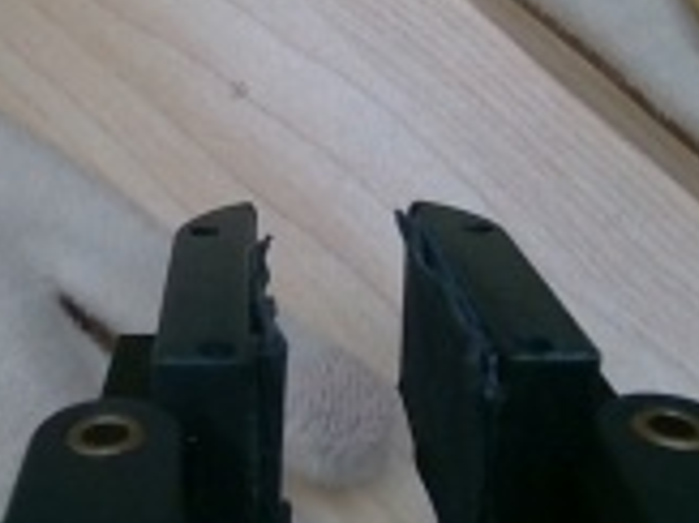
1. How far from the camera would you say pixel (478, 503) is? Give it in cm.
Roughly 8.0 centimeters
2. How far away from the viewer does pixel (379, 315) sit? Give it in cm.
Roughly 17.0 centimeters
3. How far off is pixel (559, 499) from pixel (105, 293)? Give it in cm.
Roughly 9.5 centimeters
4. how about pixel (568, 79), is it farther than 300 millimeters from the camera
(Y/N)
N
